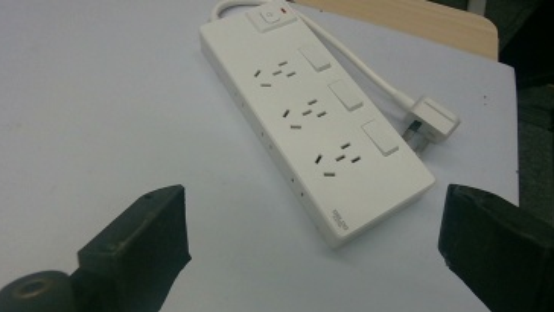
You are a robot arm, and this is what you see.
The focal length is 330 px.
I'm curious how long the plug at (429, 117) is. 3.4 cm.
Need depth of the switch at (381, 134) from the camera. 24.0 cm.
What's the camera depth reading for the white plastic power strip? 22.7 cm.
